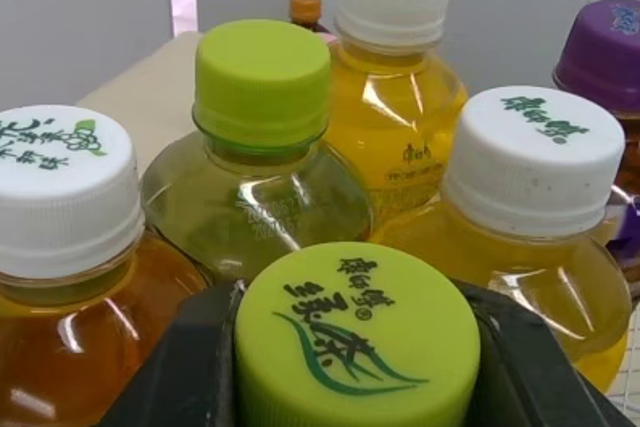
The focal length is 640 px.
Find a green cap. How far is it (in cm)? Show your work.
Location: (357, 364)
Endpoints: (239, 378), (474, 378)
Apparent size = 474 - 239 = 235 px
Physical size ≈ 2.7 cm
Depth = focal length · physical size / apparent size = 640 · 2.7 / 235 = 7.4 cm
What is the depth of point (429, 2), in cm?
17.3
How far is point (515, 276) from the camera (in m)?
0.117
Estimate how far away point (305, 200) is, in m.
0.148
